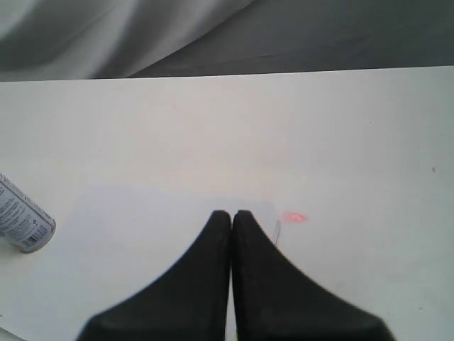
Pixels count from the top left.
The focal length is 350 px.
Relative to the end effector, the can at (27, 227) falls on the left.
The approach depth from the fingertips to the can at (27, 227) is about 12.3 in.
